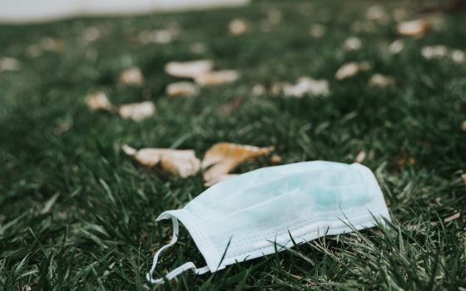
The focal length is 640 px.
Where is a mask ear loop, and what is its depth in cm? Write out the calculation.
Location: (177, 269)
Endpoints: (169, 280), (177, 219)
Apparent span = sqrt((177 - 169)**2 + (280 - 219)**2) = 62 px
Physical span ~ 4.5 cm
Distance = focal length * physical span / apparent span = 640 * 4.5 / 62 = 46.5 cm
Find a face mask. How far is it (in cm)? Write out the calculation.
Location: (275, 211)
Endpoints: (156, 253), (379, 186)
Apparent span = sqrt((379 - 156)**2 + (253 - 186)**2) = 233 px
Physical span ~ 18.9 cm
Distance = focal length * physical span / apparent span = 640 * 18.9 / 233 = 51.9 cm
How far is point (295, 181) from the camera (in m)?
0.53
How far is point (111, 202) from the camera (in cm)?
59.1
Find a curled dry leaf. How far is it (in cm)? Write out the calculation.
Location: (166, 160)
Endpoints: (121, 148), (200, 166)
Apparent span = sqrt((200 - 121)**2 + (166 - 148)**2) = 81 px
Physical span ~ 8.0 cm
Distance = focal length * physical span / apparent span = 640 * 8.0 / 81 = 63.2 cm
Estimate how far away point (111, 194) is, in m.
0.60
